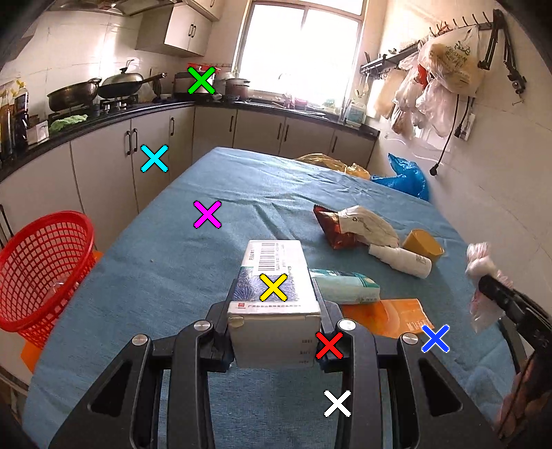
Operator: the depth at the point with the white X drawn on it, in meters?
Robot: 0.113
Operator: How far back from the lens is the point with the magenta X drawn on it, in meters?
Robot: 0.274
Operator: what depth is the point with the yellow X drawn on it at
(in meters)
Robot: 0.087
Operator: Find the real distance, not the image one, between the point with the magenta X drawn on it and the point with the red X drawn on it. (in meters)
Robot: 0.242
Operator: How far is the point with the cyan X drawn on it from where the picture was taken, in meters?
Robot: 1.101
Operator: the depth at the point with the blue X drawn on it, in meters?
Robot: 0.165
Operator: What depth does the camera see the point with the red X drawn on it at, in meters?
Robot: 0.068
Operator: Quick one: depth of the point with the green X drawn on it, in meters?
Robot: 1.277
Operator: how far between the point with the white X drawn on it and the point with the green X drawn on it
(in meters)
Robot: 1.837
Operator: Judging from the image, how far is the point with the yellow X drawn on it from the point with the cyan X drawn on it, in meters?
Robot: 1.338
